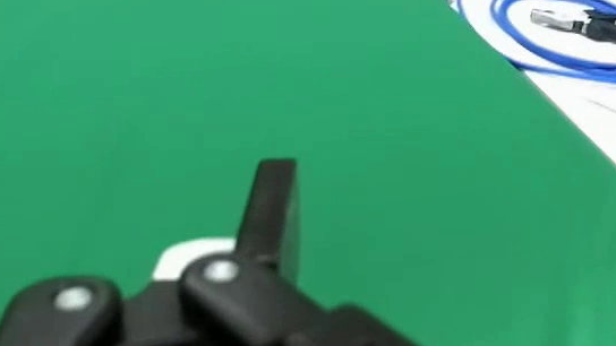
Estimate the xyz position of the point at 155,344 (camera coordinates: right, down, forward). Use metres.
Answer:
(-0.020, 0.023, 0.115)

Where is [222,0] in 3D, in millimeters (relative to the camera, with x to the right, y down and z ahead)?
(-73, -149, 710)

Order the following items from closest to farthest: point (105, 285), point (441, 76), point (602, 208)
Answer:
point (105, 285) < point (602, 208) < point (441, 76)

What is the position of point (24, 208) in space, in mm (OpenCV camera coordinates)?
(-150, 18, 458)

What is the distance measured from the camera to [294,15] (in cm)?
70.9

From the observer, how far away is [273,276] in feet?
0.387

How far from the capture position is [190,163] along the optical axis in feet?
1.684

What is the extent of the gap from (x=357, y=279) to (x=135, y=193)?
0.136 meters

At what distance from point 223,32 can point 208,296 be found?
0.567 metres

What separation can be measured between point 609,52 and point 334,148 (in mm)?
375

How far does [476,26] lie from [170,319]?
72.1 centimetres

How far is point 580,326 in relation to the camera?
0.440m

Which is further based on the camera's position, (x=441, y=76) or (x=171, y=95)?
(x=441, y=76)

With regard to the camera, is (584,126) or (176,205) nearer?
(176,205)

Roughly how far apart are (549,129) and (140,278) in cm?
33.2

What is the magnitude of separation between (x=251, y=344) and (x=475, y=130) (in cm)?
51.0

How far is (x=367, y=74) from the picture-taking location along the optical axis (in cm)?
64.0

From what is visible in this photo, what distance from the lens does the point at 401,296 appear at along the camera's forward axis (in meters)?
0.440

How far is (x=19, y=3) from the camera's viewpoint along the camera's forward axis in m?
0.652

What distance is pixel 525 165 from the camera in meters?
0.565

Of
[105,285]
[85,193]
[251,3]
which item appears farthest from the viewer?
[251,3]

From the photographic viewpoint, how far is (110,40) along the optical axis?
624mm
